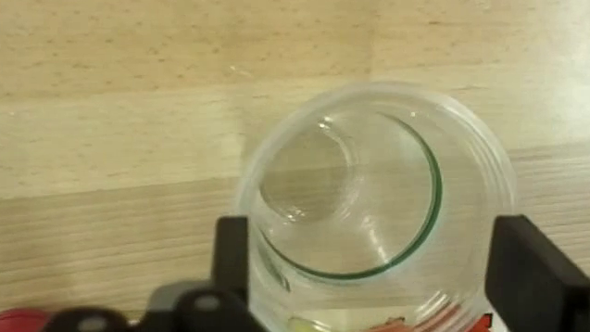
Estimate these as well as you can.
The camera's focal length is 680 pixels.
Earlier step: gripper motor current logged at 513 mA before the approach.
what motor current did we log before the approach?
The gripper motor current was logged at 513 mA.
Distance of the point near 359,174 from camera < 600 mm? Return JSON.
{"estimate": true}
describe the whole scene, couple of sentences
The view is from above a pale wood-grain surface, with a clear plastic-looking rim in the middle and a greenish glass-like rim showing inside it. Black gripper fingers sit on either side near the bottom. Bits of something red are visible along the bottom edge.
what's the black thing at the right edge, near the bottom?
a gripper finger
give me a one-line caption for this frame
A wrist camera looks down at clear, round, open-topped containers between dark gripper fingers over a light wooden surface.
